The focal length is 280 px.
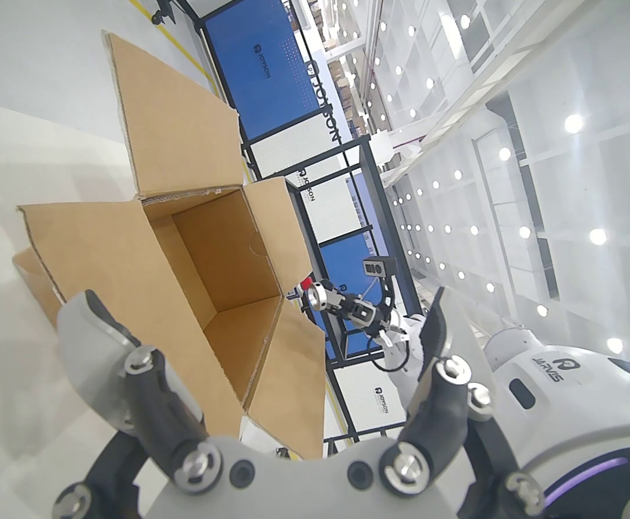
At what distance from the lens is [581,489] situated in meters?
0.301

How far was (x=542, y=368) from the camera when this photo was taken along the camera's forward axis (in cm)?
42.2

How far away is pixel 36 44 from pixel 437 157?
6.017 meters

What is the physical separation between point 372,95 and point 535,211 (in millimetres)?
3755

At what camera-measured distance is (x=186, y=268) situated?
20.51 inches

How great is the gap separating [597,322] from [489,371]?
548.2 cm

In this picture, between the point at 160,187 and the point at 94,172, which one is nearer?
the point at 160,187

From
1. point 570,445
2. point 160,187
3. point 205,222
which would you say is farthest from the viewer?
point 205,222

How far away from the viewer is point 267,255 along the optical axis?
1.794 ft

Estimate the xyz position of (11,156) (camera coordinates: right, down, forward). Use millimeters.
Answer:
(-331, -115, 273)

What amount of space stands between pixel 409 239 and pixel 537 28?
167.73 inches

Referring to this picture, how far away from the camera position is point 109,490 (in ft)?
0.196

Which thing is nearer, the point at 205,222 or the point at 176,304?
the point at 176,304

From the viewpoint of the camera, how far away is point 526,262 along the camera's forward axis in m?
4.550

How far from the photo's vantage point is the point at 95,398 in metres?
0.074

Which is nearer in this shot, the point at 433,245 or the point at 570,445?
the point at 570,445

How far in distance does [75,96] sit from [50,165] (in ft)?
3.971

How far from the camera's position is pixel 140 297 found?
20.7 cm

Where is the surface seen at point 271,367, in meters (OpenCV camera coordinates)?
(-0.060, 0.148, 0.369)

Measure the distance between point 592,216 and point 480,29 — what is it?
9.148 ft

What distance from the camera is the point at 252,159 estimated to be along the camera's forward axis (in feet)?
10.289

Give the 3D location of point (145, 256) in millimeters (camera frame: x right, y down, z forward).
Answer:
(-141, -3, 223)

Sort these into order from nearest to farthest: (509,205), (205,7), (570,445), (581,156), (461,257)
(570,445) < (205,7) < (581,156) < (509,205) < (461,257)
